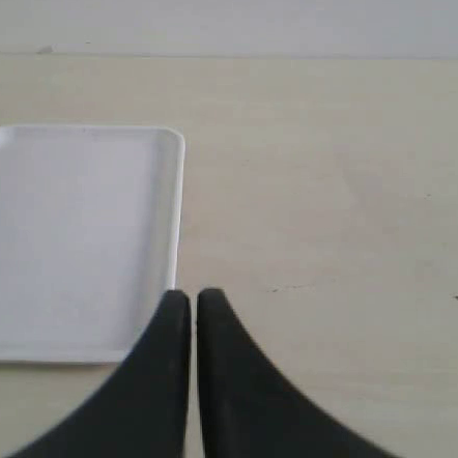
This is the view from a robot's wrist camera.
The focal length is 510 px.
Question: depth of the white tray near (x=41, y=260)
a: 54.4 centimetres
b: 36.1 centimetres
Answer: b

Question: Which way must you shift to be aligned with the white tray: left or right?
a: right
b: left
Answer: b

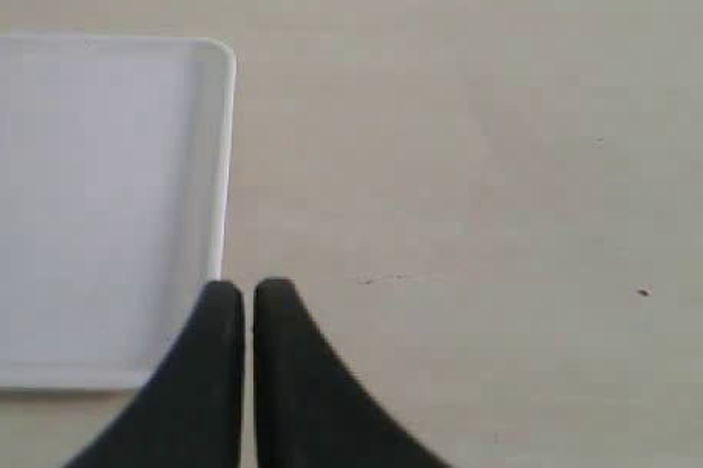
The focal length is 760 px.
Question: depth of the white tray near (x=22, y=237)
a: 36.1 centimetres
b: 56.3 centimetres
Answer: a

Question: Which way must you shift to be aligned with the white tray: left or right?
a: right
b: left
Answer: b

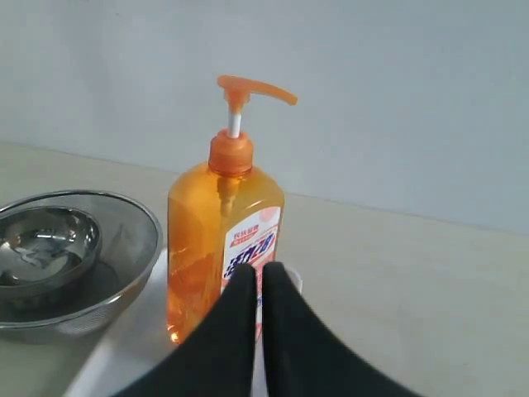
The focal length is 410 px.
Question: depth of the white tray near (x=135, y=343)
a: 23.1 centimetres
b: 12.1 centimetres
c: 44.0 centimetres
d: 84.1 centimetres
Answer: c

Question: Which way must you shift to be aligned with the white tray: left or right?
a: left
b: right
Answer: a

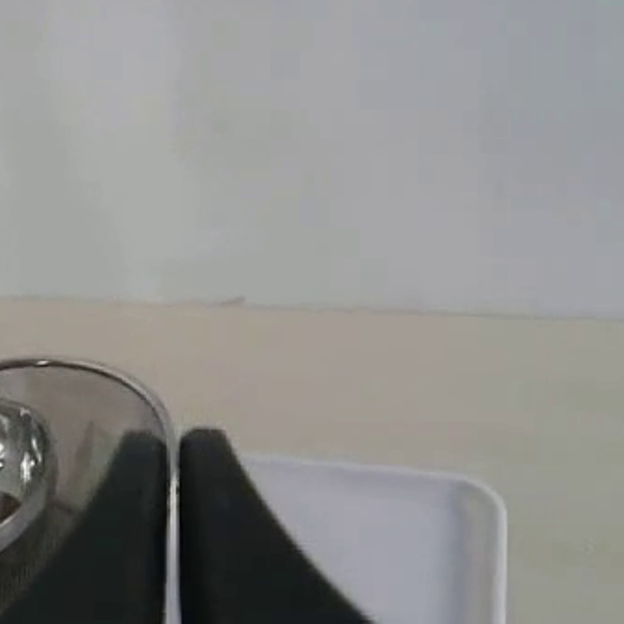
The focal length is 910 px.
Question: depth of the white tray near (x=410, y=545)
a: 26.4 centimetres
b: 50.2 centimetres
c: 180.9 centimetres
d: 95.3 centimetres
Answer: b

Question: Which way must you shift to be aligned with the white tray: left or right?
a: left
b: right
Answer: b

